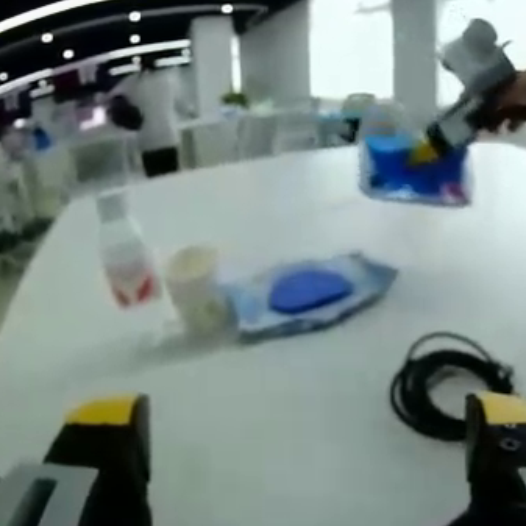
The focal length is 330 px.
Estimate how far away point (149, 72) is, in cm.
218.8
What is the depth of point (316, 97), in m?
2.655
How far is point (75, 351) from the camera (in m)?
0.324
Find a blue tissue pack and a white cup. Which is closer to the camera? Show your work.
Blue tissue pack: at (306, 295), depth ≈ 40.3 cm
White cup: at (199, 298), depth ≈ 33.5 cm
Compare the depths: 33.5 < 40.3
Answer: white cup
